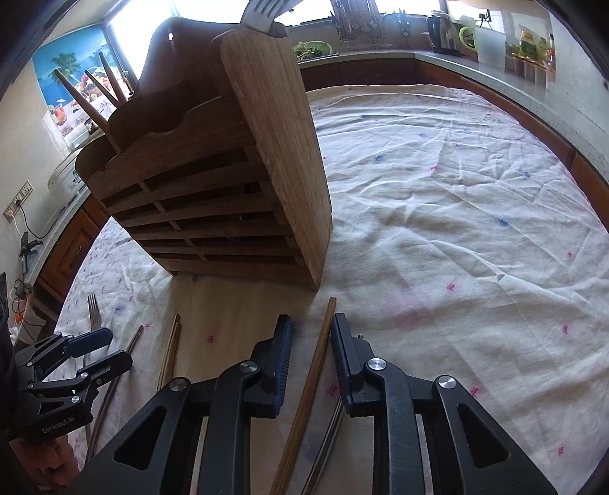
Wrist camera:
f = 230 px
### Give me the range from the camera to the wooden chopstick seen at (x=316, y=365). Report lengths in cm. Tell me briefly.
I'd say 10.7cm.

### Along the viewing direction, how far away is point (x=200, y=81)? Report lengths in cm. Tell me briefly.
It's roughly 9.2cm from the lens.

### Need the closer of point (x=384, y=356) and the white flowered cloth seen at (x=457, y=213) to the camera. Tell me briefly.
Point (x=384, y=356) is closer to the camera.

